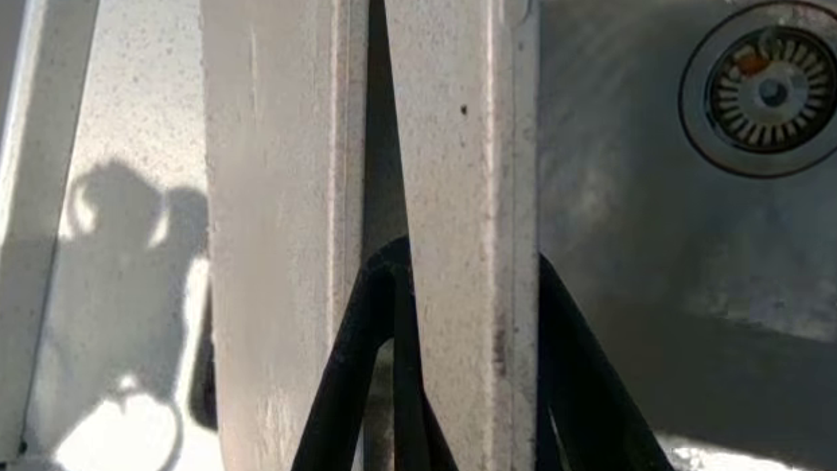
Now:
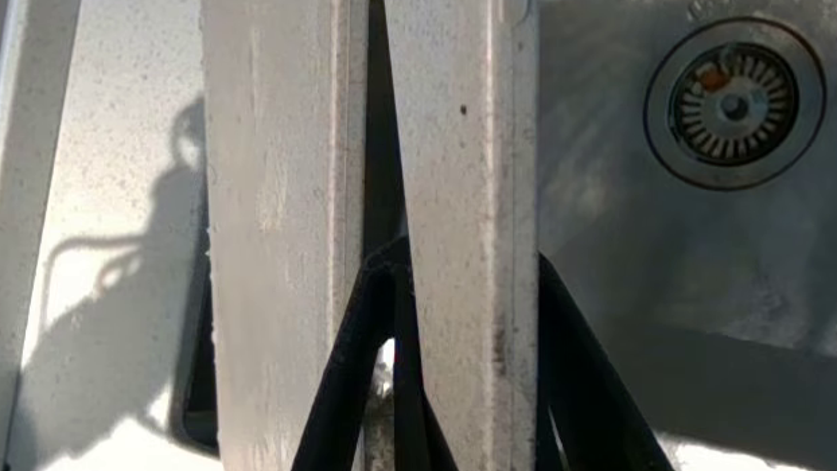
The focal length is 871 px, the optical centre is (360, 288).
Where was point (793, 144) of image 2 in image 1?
[834, 132]
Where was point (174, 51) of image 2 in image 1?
[200, 25]
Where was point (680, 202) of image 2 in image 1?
[714, 189]
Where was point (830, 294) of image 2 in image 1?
out of view
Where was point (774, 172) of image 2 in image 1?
[813, 161]
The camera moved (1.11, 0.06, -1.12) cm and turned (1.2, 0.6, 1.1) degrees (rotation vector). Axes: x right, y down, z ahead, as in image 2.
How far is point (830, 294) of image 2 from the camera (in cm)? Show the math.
In image 1: out of view, so can't triangulate
Depth by eye ≈ 53.9 cm
